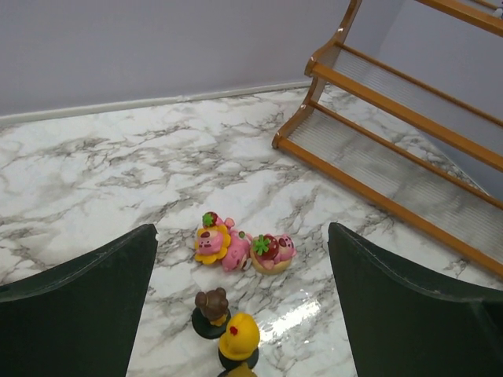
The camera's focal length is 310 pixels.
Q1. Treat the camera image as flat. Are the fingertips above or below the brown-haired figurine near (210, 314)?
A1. Above.

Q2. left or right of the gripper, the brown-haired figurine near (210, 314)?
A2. Left.

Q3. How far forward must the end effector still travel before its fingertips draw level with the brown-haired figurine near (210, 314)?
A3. 3 cm.

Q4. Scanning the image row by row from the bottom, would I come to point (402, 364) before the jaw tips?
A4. Yes.

